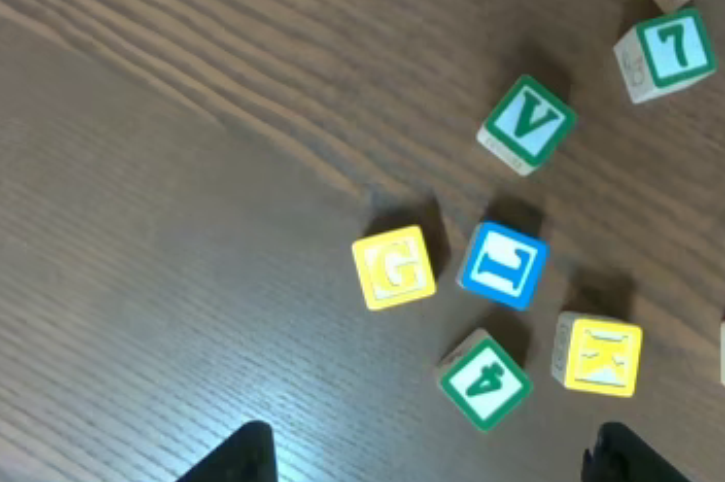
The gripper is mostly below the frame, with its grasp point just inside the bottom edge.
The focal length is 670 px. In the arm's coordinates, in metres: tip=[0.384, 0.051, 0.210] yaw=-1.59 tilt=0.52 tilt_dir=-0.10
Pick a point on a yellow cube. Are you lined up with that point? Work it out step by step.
Yellow cube: at (392, 264)
Going straight down, the gripper lands at: (401, 324)
Offset right in the picture ≈ -0.004 m
Offset up in the picture ≈ 0.028 m
Picture right, in the arm's axes = (cos(yaw), sin(yaw)) = (cos(-1.59), sin(-1.59)) = (-0.019, -1.000)
Picture up, in the arm's axes = (-sin(yaw), cos(yaw)) = (1.000, -0.019)
Move = offset right × picture right + offset up × picture up = -0.004 × (-0.019, -1.000) + 0.028 × (1.000, -0.019) = (0.028, 0.003) m
Goal = tip + move = (0.384, 0.051) + (0.028, 0.003) = (0.412, 0.054) m
Length of the move = √(0.028² + 0.003²) = 0.028 m
Lined up (within 0.02 m)? 0.028 ≥ 0.02, so no
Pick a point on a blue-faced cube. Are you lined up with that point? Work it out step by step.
Blue-faced cube: at (507, 254)
Going straight down, the gripper lands at: (401, 324)
Offset right in the picture ≈ 0.044 m
Offset up in the picture ≈ 0.033 m
Picture right, in the arm's axes = (cos(yaw), sin(yaw)) = (cos(-1.59), sin(-1.59)) = (-0.019, -1.000)
Picture up, in the arm's axes = (-sin(yaw), cos(yaw)) = (1.000, -0.019)
Move = offset right × picture right + offset up × picture up = 0.044 × (-0.019, -1.000) + 0.033 × (1.000, -0.019) = (0.032, -0.045) m
Goal = tip + move = (0.384, 0.051) + (0.032, -0.045) = (0.416, 0.006) m
Length of the move = √(0.032² + (-0.045)²) = 0.055 m
Lined up (within 0.02 m)? 0.055 ≥ 0.02, so no
